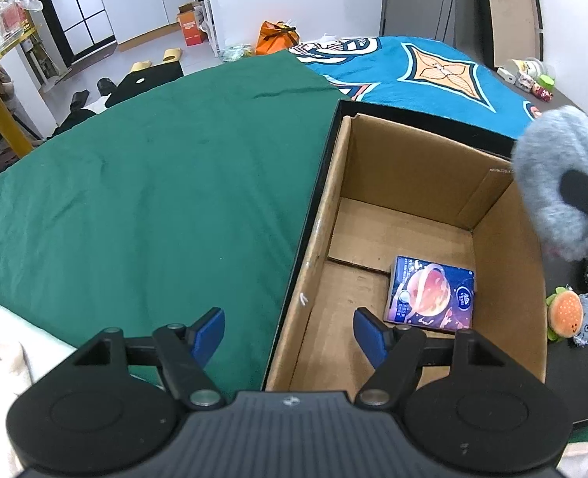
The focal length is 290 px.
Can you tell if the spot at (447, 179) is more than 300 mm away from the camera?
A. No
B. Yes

A

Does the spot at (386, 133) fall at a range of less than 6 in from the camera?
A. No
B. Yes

A

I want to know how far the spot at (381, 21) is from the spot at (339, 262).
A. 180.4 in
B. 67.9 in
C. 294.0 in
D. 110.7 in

B

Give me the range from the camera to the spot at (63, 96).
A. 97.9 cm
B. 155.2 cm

B

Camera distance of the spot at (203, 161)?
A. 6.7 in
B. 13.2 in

B

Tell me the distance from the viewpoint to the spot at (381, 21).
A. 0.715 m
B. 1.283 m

B

